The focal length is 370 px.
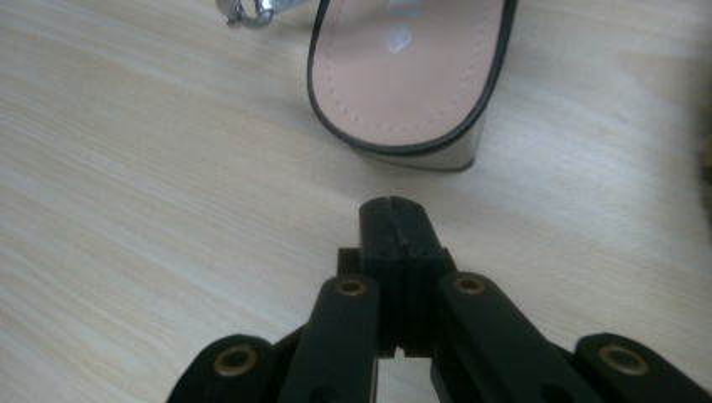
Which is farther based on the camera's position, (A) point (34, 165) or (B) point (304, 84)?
(A) point (34, 165)

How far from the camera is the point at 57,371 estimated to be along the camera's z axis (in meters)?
0.180

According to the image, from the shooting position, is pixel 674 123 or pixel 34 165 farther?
pixel 34 165

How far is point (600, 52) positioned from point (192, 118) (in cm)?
17.0

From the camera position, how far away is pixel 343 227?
0.150 meters

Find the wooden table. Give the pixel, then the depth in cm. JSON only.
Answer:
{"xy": [126, 209], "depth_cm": 17.6}

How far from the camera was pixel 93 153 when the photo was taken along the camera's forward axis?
0.182 metres

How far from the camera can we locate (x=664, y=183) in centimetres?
12.4

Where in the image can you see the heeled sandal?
(407, 76)

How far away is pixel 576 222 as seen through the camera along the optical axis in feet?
0.426

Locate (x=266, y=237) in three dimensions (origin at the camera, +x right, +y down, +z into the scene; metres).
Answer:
(-0.039, 0.016, 0.158)

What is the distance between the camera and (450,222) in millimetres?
140

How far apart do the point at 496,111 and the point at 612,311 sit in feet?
0.268

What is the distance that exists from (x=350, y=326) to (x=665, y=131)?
5.24 inches

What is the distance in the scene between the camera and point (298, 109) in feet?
0.517

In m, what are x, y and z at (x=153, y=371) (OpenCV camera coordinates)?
(-0.093, 0.079, 0.167)

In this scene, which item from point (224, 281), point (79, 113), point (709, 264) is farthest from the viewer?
point (79, 113)

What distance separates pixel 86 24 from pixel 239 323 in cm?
17.2

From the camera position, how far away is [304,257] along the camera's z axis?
0.505 feet
